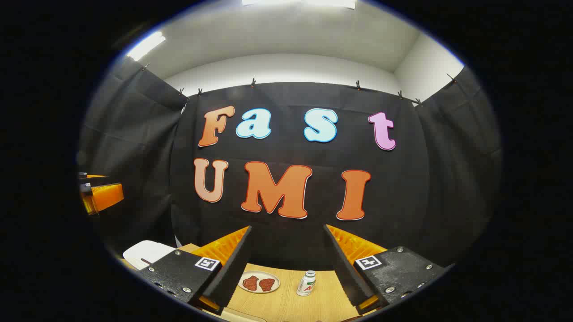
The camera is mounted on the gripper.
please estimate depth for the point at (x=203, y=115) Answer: 0.888 meters.
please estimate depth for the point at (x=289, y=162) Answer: 0.736 meters.
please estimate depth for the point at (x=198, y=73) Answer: 1.045 meters.
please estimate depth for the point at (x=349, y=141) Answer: 0.714 meters.
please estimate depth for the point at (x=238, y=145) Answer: 0.804 meters.
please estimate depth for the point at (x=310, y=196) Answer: 0.686 meters.
